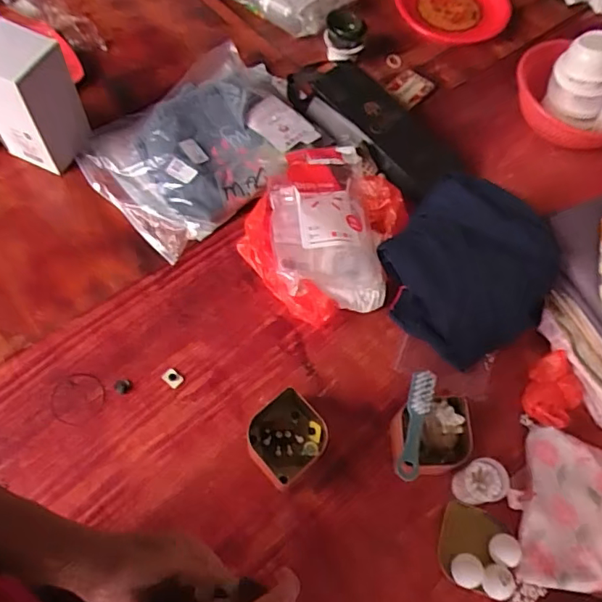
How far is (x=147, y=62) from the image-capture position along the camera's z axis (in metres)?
1.089

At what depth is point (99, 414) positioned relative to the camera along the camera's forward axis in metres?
0.771

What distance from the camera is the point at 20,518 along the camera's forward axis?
16.42 inches

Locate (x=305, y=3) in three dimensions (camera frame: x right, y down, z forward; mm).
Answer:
(11, -663, 1215)

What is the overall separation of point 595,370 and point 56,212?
0.897 metres

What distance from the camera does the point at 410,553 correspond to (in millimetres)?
716

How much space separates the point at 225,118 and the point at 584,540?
2.786 feet

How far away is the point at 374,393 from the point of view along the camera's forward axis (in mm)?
817

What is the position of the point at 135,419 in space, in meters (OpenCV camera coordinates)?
(-0.233, 0.168, 0.772)

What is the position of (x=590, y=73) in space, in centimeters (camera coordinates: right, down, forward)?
(53.8, -42.3, 101.6)

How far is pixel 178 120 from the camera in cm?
97.0

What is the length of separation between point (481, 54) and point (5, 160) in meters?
1.017

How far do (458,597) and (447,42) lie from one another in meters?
1.109

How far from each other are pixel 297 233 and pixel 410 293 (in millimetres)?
205

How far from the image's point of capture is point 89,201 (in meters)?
0.935

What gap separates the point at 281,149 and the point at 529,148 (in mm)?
498

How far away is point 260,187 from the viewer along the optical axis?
3.044ft

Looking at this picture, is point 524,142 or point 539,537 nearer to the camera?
point 539,537

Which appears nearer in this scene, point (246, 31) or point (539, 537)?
point (539, 537)

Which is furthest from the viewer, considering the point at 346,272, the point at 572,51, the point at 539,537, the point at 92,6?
the point at 92,6

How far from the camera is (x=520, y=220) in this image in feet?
2.578

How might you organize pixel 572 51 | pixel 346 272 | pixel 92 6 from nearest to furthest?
pixel 346 272 → pixel 572 51 → pixel 92 6
